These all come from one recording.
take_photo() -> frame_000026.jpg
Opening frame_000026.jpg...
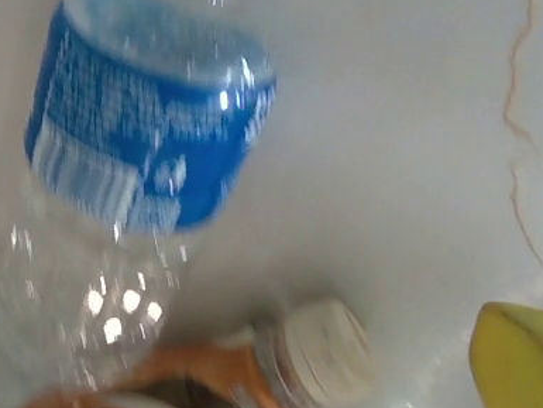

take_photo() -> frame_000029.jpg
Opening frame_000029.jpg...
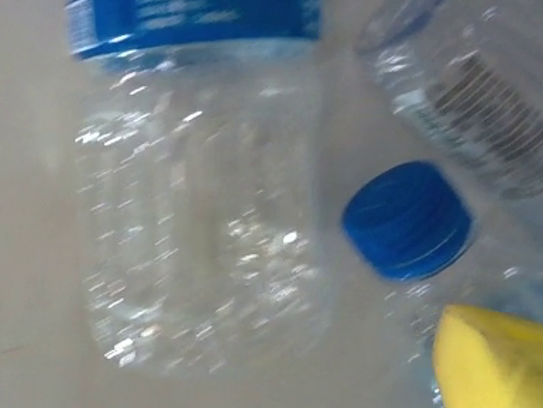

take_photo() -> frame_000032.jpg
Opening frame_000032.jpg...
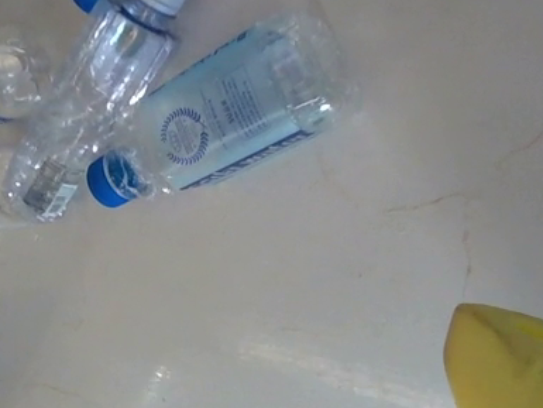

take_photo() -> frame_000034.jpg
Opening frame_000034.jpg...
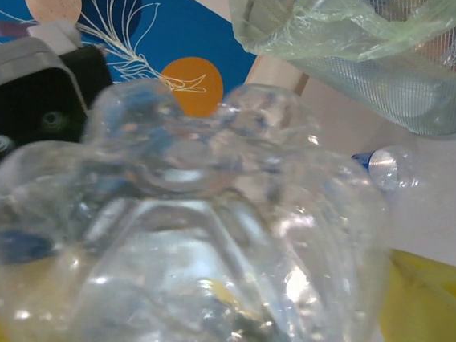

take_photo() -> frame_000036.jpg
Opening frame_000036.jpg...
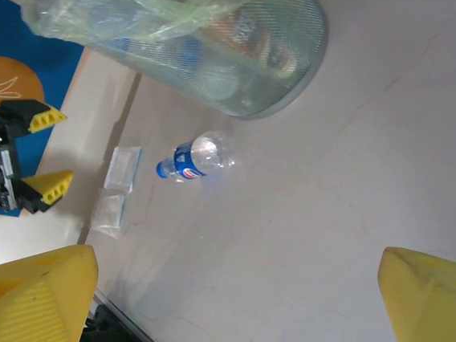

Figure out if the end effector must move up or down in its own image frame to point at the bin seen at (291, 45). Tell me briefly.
Up, in the camera frame.
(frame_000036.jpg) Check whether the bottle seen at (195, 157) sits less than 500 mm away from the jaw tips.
Yes
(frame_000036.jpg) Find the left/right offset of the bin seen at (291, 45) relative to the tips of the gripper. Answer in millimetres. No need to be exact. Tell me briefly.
Probably 64 mm right.
